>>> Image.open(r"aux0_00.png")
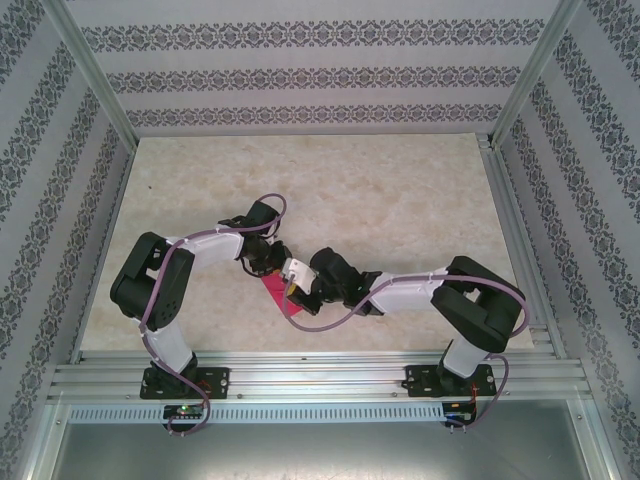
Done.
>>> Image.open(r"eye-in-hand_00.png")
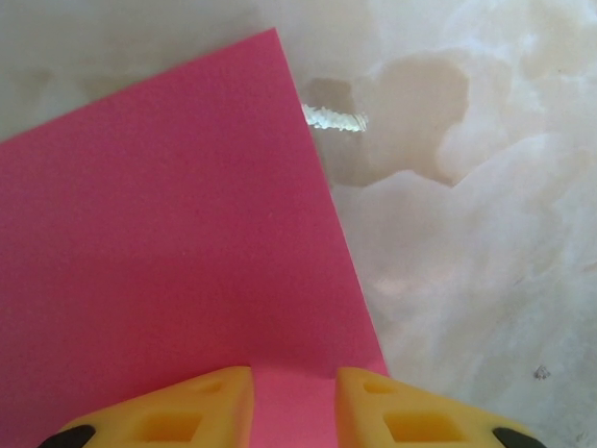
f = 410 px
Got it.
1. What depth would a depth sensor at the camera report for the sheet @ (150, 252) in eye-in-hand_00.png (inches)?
~2.9 in.
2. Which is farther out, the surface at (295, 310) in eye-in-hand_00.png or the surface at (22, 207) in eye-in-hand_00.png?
The surface at (295, 310) in eye-in-hand_00.png.
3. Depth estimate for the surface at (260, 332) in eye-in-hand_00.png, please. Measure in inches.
~3.5 in.
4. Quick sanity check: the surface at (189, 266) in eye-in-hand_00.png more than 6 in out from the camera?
No.
